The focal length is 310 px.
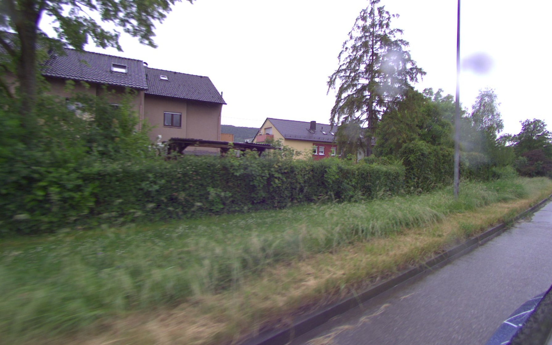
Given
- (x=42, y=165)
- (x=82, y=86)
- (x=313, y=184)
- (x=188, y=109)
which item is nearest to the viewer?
(x=42, y=165)

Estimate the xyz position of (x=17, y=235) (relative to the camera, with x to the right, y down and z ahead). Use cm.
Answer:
(-465, 109, 539)

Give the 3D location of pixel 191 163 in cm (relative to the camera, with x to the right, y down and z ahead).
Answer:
(-211, -22, 759)

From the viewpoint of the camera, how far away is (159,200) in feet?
23.5

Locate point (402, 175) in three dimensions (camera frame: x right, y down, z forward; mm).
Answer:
(6047, 159, 14911)

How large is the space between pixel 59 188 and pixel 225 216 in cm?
384

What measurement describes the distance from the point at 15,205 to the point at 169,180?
9.40 ft

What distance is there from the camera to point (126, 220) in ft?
21.9

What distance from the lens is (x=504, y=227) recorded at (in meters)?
8.65

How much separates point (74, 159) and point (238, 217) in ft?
13.3

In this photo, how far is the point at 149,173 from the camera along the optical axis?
269 inches

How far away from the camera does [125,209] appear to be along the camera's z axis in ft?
21.8

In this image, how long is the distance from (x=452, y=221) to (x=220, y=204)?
19.3 feet

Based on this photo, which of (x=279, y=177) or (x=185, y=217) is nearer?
(x=185, y=217)

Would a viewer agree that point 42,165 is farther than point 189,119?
No

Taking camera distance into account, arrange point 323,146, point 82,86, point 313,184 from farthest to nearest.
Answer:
point 323,146
point 313,184
point 82,86

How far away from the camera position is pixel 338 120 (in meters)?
18.8

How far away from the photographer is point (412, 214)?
6.41 metres

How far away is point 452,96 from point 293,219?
42.7 metres

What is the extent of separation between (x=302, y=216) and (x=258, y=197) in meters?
1.41

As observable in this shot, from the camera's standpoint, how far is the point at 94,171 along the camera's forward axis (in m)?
5.97

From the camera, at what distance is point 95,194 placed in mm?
6327

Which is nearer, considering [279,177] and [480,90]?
[279,177]
